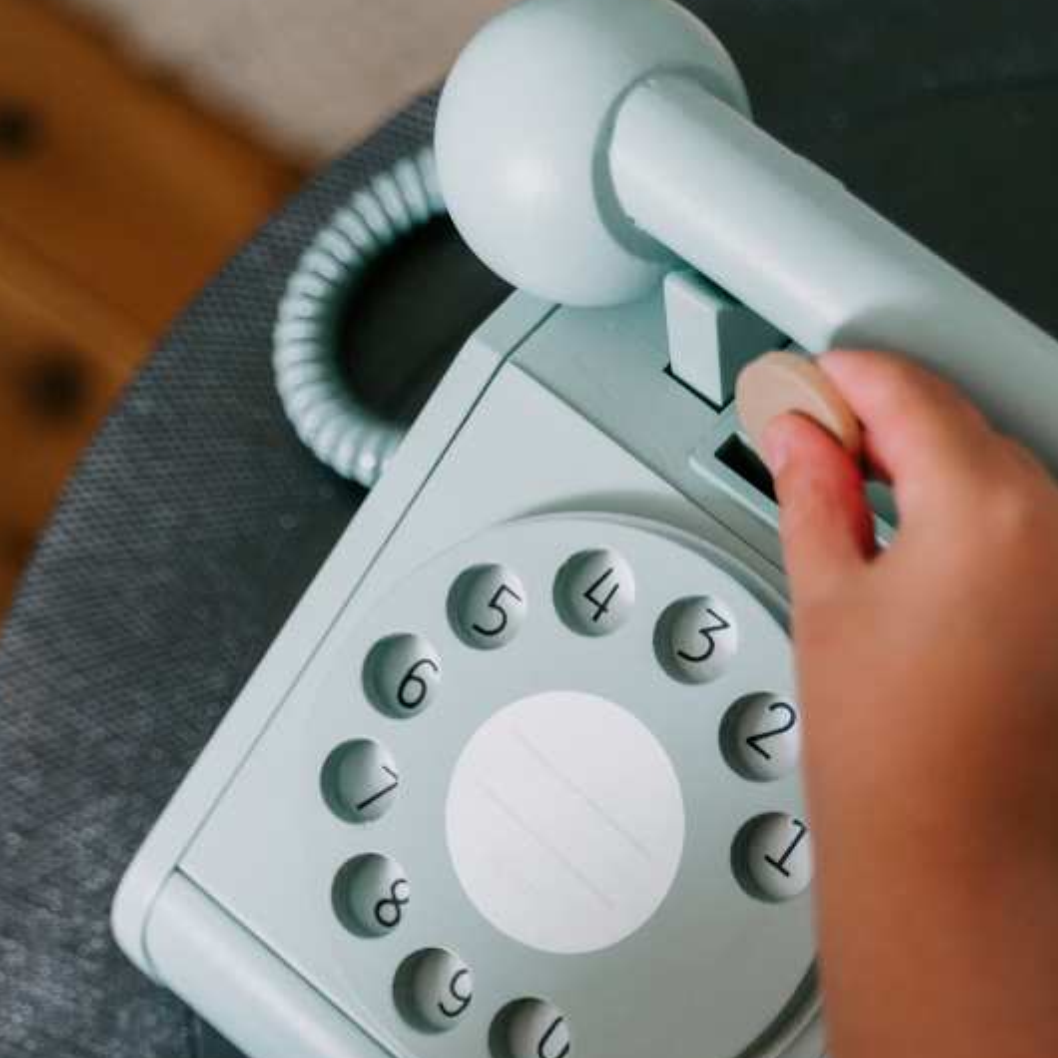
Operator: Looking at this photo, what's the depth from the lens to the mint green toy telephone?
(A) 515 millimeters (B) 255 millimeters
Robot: A
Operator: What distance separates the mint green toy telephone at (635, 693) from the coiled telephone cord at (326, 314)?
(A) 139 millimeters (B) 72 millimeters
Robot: A
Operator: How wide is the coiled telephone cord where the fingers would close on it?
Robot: 14 millimeters
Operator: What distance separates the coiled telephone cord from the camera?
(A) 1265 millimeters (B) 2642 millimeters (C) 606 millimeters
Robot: C
